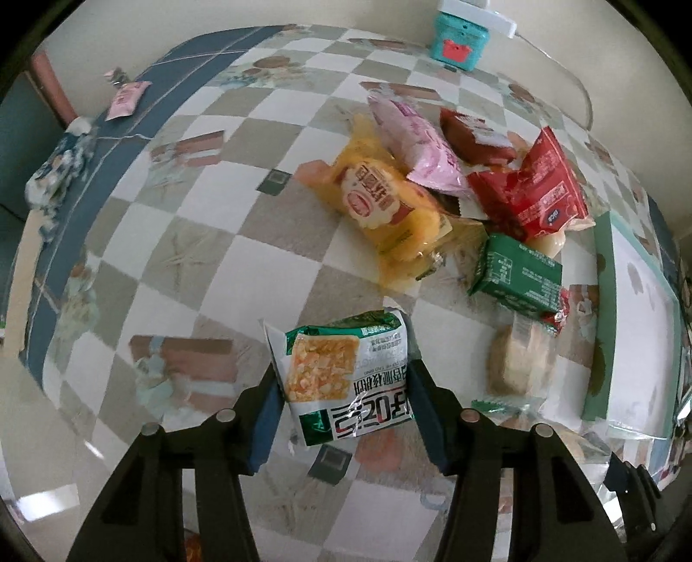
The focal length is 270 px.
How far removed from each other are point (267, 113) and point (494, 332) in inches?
10.99

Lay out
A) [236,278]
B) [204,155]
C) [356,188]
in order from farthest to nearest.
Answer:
[204,155]
[236,278]
[356,188]

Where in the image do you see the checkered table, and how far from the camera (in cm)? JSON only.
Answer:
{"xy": [208, 242], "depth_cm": 17.1}

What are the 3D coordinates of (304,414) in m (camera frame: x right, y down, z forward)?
(-0.016, 0.046, 0.097)

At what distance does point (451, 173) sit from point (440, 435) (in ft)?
0.51

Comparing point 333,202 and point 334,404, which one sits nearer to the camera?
point 334,404

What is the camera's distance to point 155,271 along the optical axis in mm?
164

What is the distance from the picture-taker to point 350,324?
0.349ft

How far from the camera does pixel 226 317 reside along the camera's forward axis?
159mm

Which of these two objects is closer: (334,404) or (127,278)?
(334,404)

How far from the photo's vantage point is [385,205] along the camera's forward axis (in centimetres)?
13.2

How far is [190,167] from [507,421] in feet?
1.08

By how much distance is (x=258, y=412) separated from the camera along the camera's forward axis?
0.08 m

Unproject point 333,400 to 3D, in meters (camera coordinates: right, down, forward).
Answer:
(-0.004, 0.041, 0.100)

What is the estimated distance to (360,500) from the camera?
0.427 ft

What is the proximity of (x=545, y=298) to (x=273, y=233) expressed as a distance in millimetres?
195

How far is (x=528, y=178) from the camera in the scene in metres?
0.14

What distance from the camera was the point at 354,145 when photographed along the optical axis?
0.469 feet

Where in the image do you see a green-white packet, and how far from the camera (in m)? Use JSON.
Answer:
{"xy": [342, 381], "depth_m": 0.101}
